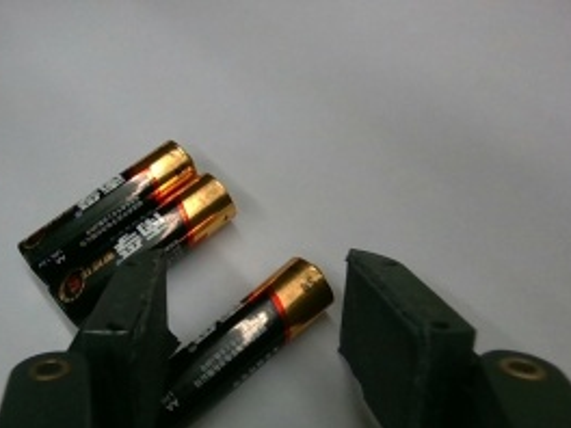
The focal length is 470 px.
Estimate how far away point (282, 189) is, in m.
0.13
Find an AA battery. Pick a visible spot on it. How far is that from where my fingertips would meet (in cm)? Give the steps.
Where the fingertips would meet: pixel (254, 286), depth: about 11.2 cm
AA battery: pixel (213, 364), depth: about 10.4 cm
Forward = object depth - fingertip depth = 10.4 - 11.2 = -0.8 cm
Right of the fingertips: about -1.0 cm
Down from the fingertips: about 1.7 cm
Distance = sqrt(forward^2 + right^2 + down^2) = sqrt((-0.8)^2 + (-1.0)^2 + 1.7^2) = 2.1 cm
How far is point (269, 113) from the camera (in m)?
0.14
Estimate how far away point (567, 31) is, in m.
0.14
